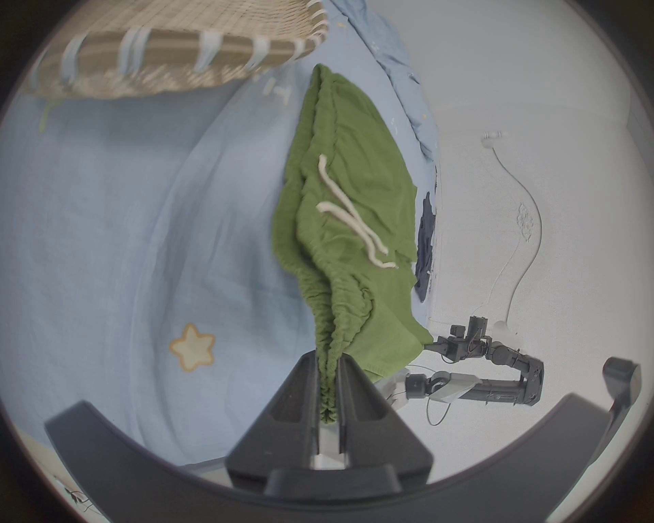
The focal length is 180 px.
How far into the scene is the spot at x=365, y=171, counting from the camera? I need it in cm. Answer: 22.9
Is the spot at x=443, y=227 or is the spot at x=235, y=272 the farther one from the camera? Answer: spot at x=443, y=227
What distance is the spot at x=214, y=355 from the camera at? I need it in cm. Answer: 11.6
